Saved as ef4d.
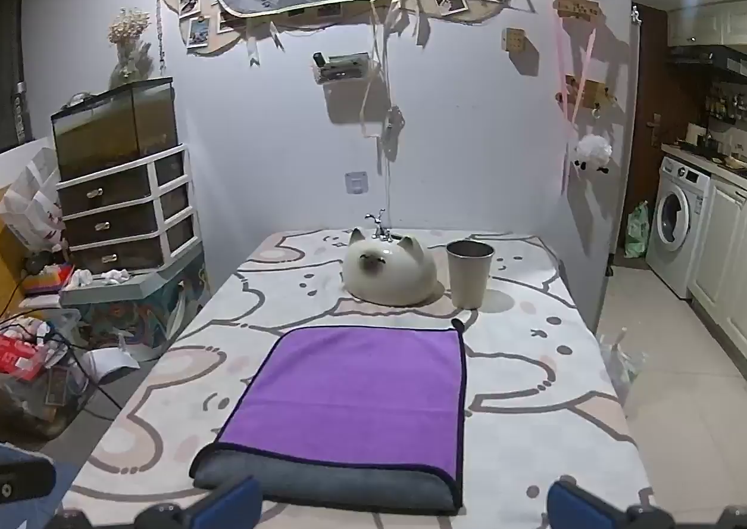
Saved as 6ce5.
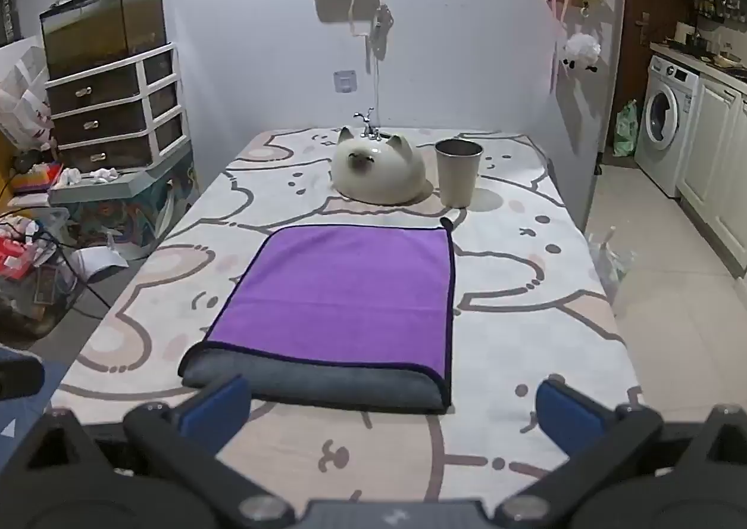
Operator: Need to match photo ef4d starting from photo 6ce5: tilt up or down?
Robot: up
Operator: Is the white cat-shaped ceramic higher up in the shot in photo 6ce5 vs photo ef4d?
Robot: yes
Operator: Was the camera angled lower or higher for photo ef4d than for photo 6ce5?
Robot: higher
